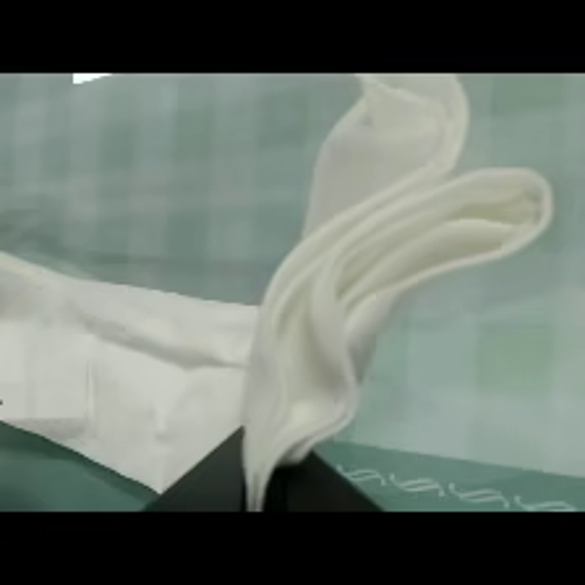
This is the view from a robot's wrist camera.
what depth is the surface at (63, 155) at
Around 53.1 cm.
what depth is the surface at (37, 144) at
Around 55.2 cm.
what depth is the surface at (521, 254) at
Around 31.9 cm.
what depth is the surface at (458, 429) at
Around 33.2 cm.
what depth is the surface at (48, 155) at
Around 54.3 cm.
what depth is the surface at (223, 181) at
Around 43.1 cm.
Depth of the surface at (432, 398) from the viewer?
The surface at (432, 398) sits about 34.0 cm away.
How much is the distance from the surface at (521, 254) to the surface at (37, 144)?
They're about 43.2 cm apart.
